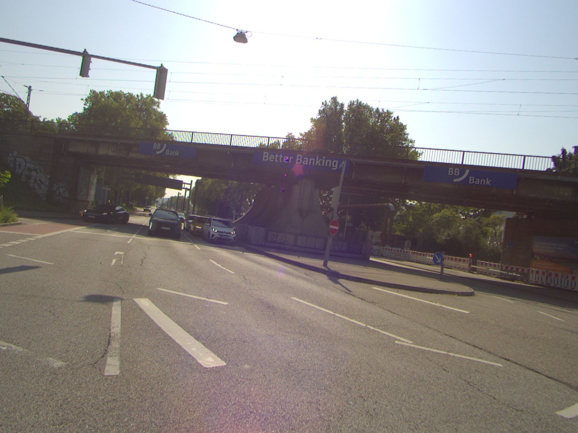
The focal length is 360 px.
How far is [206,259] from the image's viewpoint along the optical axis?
12996mm

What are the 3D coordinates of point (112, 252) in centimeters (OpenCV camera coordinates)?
(-577, 113, 1144)

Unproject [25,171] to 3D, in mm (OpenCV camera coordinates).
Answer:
(-23081, -3825, 30582)

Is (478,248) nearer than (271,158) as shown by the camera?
No

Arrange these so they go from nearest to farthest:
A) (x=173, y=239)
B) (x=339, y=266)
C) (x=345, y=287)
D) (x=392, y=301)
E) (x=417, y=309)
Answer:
(x=417, y=309), (x=392, y=301), (x=345, y=287), (x=339, y=266), (x=173, y=239)

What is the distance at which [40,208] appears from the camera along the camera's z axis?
27.0m

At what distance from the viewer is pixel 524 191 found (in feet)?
72.0

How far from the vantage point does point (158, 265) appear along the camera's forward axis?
995 cm

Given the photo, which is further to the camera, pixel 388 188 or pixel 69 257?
pixel 388 188

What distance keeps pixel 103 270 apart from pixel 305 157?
57.6 ft

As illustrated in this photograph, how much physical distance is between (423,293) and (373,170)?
13630 millimetres

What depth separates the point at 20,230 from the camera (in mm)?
14091

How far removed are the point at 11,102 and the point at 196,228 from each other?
211 feet

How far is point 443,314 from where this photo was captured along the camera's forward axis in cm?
841

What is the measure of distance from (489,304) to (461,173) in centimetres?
1230

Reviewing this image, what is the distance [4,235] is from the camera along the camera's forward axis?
39.3ft

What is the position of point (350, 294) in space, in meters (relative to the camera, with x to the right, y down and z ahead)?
(1.66, 2.04, 9.62)

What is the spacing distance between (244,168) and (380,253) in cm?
2043

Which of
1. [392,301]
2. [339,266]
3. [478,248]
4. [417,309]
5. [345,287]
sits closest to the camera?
[417,309]

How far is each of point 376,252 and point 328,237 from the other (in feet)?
68.5

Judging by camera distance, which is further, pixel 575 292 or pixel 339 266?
pixel 575 292

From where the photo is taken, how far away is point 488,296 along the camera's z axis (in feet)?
45.1

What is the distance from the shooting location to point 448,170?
71.8 ft
